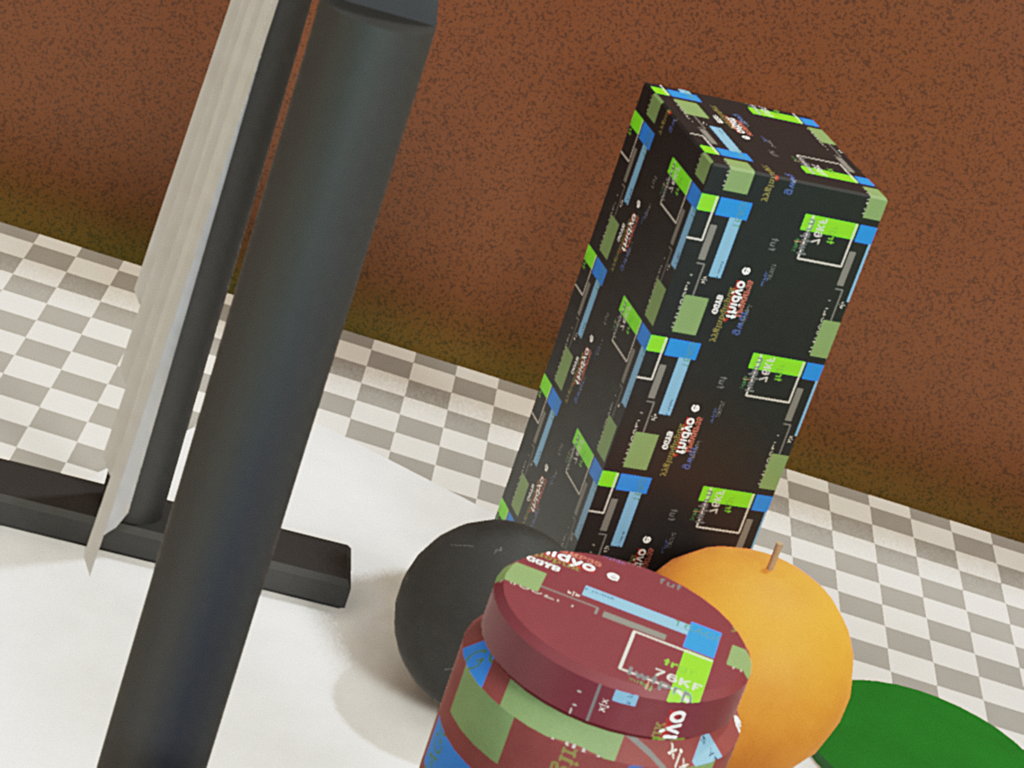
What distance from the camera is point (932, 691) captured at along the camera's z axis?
105.6 cm

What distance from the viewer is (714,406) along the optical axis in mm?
945

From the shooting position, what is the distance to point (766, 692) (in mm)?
899

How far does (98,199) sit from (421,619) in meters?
0.40

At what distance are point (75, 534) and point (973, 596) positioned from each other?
15.60 inches

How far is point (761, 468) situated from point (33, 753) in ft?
0.91

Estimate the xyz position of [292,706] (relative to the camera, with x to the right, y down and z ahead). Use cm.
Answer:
(-7.1, 10.5, 89.9)

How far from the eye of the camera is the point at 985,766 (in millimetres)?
1001

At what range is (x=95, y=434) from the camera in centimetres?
103.6

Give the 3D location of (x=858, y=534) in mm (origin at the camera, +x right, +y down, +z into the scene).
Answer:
(146, 64, 1168)

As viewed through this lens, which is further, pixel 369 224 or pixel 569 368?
pixel 569 368

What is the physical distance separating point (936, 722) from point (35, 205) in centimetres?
47.3

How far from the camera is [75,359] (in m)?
1.09

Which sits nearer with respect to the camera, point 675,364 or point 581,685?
point 581,685

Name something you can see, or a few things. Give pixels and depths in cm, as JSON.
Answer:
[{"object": "box", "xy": [693, 331], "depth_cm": 92.9}]

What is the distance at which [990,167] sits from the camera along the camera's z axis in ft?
3.93

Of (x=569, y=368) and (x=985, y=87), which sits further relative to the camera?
(x=985, y=87)

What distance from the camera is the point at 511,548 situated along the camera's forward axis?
901 millimetres
